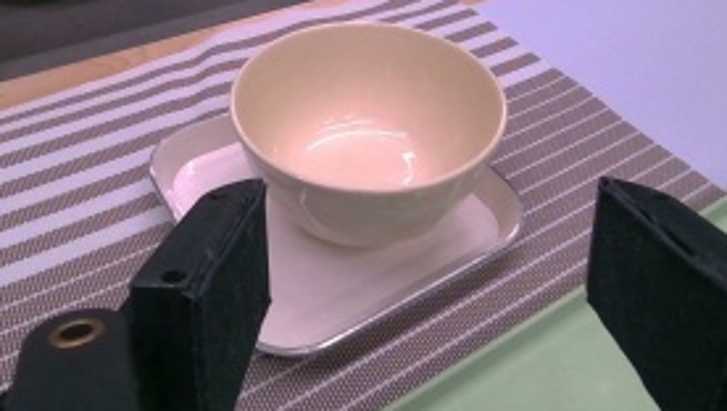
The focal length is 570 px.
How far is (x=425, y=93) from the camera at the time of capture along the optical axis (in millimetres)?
295

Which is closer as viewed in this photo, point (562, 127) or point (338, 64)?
point (338, 64)

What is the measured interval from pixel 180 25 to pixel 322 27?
4.553ft

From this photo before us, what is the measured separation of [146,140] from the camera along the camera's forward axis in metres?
0.324

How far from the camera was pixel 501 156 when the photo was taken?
1.074ft

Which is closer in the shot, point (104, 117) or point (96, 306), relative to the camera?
point (96, 306)

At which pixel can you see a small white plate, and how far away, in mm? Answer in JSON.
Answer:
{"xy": [417, 259], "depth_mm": 273}

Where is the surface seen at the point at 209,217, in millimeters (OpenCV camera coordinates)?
(-23, 2, 87)

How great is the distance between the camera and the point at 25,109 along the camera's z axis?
0.352 metres

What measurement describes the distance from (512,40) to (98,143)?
0.286m

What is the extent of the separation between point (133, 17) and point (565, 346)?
5.215 ft

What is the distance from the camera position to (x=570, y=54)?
0.404 metres

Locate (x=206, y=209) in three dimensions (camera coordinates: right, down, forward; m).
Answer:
(-0.024, 0.001, 0.090)

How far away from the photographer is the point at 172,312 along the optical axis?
6.9 centimetres

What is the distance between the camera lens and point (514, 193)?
282 mm

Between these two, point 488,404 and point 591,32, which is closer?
point 488,404

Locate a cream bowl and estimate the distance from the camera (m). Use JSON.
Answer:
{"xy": [370, 133], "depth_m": 0.310}

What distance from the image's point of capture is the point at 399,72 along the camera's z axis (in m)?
0.296

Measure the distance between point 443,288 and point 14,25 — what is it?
5.385 ft
